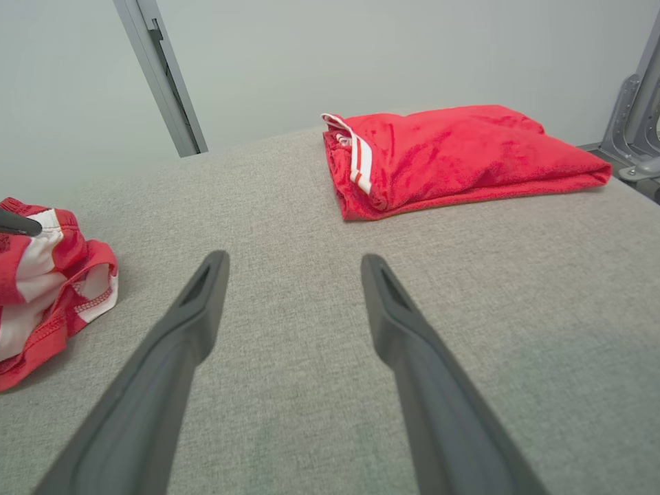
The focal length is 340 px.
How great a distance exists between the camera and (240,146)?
0.425m

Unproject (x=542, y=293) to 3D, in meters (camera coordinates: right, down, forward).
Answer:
(0.122, 0.027, 0.205)

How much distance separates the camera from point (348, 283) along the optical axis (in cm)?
21.9

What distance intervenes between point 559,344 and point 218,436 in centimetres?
17.7

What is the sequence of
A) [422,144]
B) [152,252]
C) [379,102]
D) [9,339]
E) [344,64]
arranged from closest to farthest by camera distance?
[9,339] → [152,252] → [422,144] → [344,64] → [379,102]

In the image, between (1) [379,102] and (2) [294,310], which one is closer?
(2) [294,310]

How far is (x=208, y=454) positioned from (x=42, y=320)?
0.134 metres

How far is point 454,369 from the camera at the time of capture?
71mm

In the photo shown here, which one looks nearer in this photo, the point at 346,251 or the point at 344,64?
the point at 346,251

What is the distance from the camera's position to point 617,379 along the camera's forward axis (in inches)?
6.53

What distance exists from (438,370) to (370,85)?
28.29 inches

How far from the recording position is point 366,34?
0.629 m

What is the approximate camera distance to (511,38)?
684mm

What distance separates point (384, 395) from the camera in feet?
0.554

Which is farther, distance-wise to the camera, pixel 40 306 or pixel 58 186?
pixel 58 186

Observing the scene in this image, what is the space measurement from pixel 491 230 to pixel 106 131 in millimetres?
713

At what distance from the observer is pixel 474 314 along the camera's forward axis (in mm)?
198

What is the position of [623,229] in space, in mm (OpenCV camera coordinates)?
(198, -12, 240)

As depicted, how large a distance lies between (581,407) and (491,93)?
0.753 metres

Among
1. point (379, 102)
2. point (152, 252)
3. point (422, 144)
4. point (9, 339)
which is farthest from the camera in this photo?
point (379, 102)

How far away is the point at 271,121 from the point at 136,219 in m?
0.469

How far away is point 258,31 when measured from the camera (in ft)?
1.936

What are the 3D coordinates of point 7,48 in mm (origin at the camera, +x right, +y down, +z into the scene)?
(-557, -345, 508)
